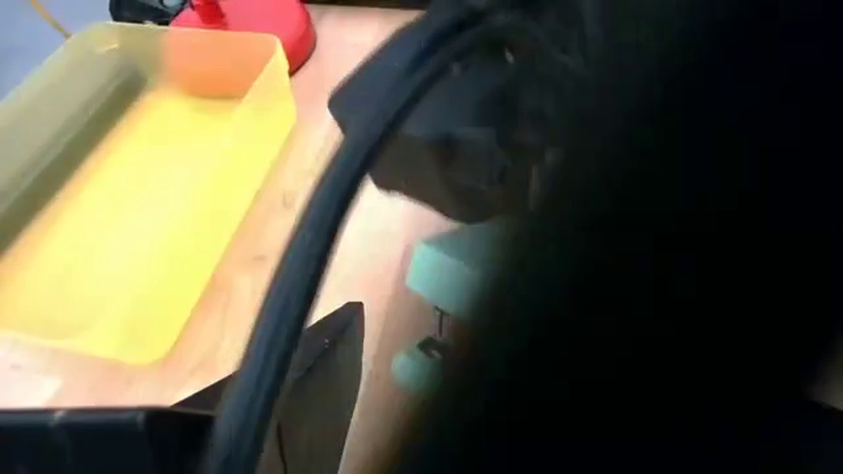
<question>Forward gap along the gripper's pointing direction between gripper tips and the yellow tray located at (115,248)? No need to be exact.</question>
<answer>The yellow tray located at (115,248): 20 cm.</answer>
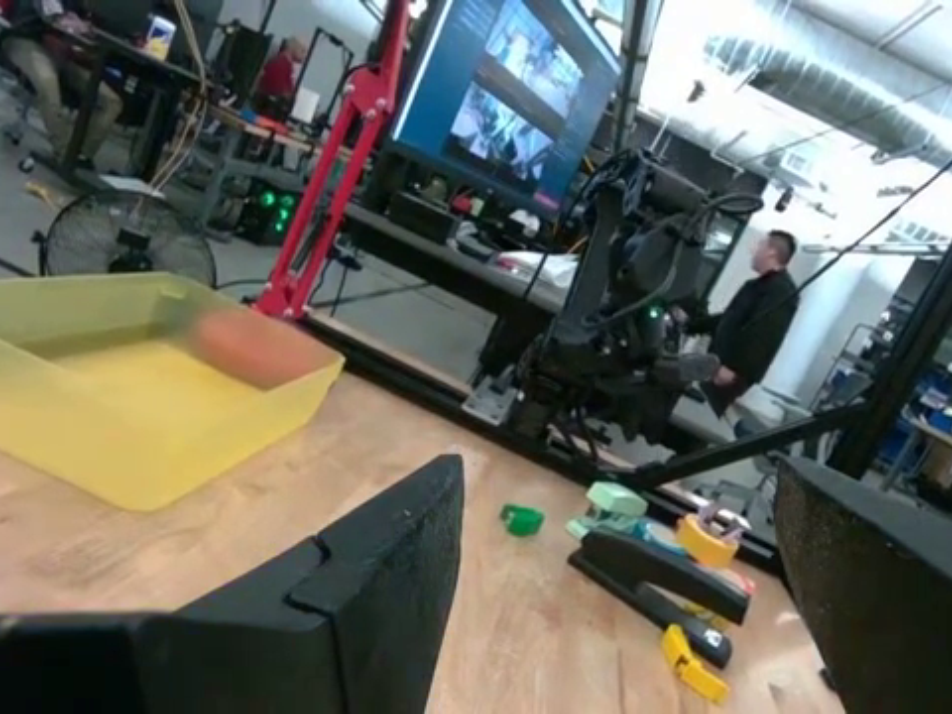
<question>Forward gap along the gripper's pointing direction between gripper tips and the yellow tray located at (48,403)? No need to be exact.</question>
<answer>The yellow tray located at (48,403): 24 cm.</answer>
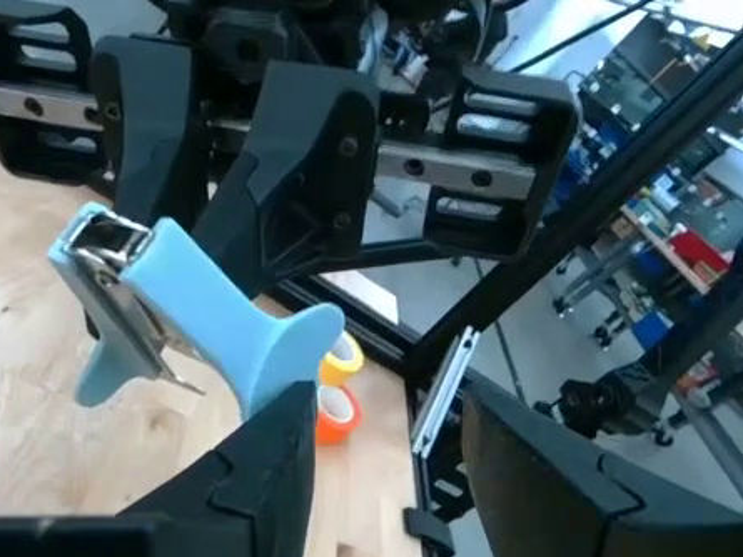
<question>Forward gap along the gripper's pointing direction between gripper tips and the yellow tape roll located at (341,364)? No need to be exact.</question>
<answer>The yellow tape roll located at (341,364): 36 cm.</answer>
